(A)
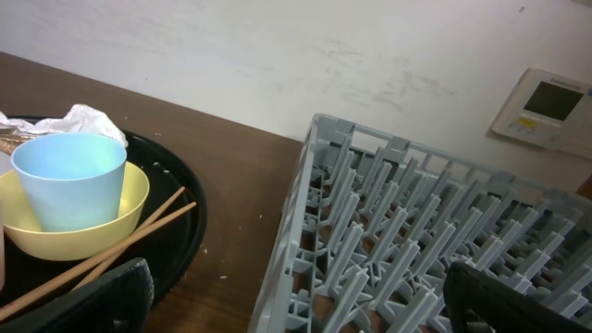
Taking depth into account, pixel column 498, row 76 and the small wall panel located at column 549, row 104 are 0.104 m apart.
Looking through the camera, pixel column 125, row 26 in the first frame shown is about 0.561 m away.
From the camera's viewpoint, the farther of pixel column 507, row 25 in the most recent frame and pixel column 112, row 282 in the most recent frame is pixel column 507, row 25 in the most recent frame.
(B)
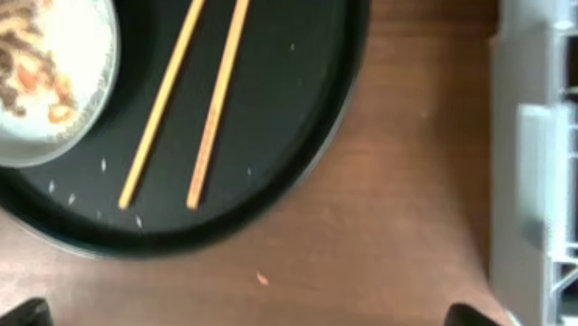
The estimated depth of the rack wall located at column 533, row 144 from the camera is 0.225 m.
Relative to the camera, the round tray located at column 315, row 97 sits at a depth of 0.339 m.
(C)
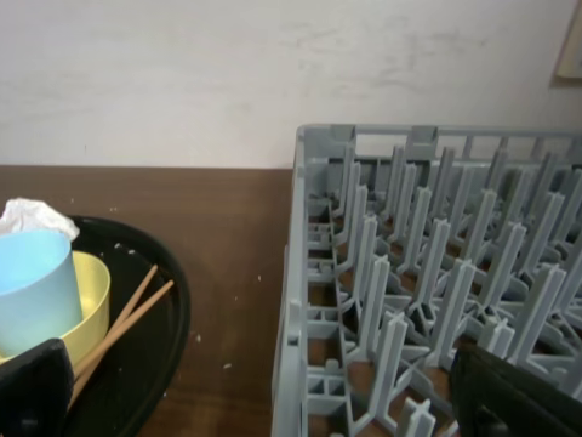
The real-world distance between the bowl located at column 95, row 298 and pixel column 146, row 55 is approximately 0.380 m.
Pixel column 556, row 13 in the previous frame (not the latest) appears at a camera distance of 0.215 m.
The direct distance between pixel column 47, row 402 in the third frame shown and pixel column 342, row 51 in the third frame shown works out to 0.541 m.
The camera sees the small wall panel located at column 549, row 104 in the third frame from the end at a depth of 0.533 m.
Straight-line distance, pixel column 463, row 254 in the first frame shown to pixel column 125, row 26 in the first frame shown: 0.685 m.
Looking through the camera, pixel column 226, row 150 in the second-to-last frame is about 0.358 m away.
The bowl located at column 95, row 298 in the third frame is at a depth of 0.302 m.
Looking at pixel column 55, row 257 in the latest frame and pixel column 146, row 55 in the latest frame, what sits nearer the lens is pixel column 55, row 257 in the latest frame.
